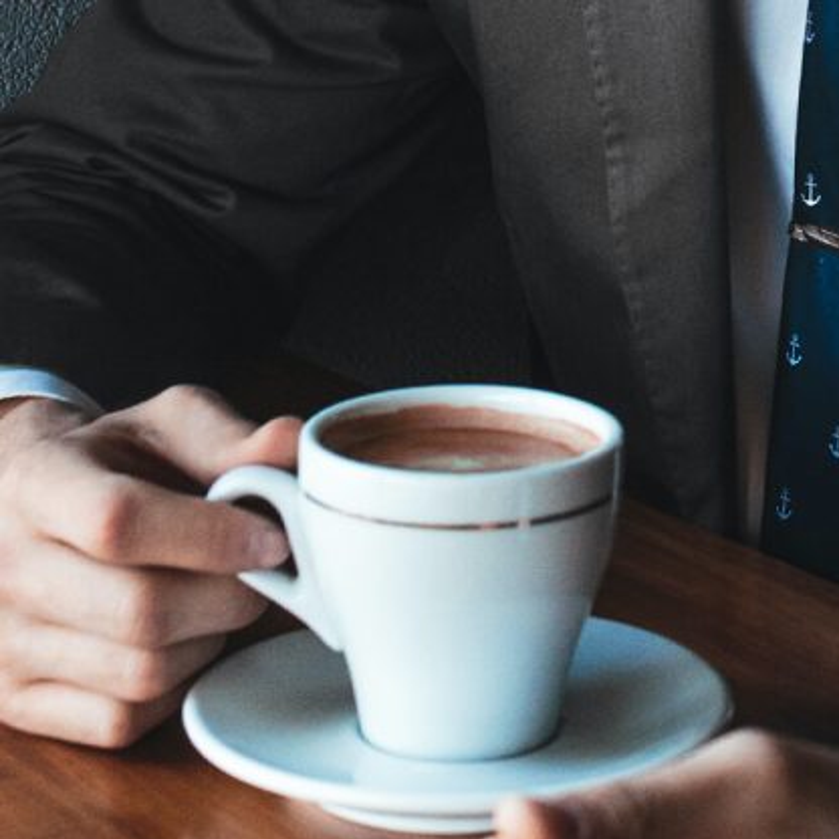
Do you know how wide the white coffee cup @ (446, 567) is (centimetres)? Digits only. 9.7
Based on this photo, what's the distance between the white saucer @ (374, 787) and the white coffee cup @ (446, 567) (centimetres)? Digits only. 6.0
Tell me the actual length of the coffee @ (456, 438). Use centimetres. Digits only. 7.7
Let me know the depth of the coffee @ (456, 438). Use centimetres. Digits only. 86.4
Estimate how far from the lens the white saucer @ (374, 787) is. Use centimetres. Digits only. 80.9
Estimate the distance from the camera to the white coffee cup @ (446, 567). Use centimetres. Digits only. 81.0
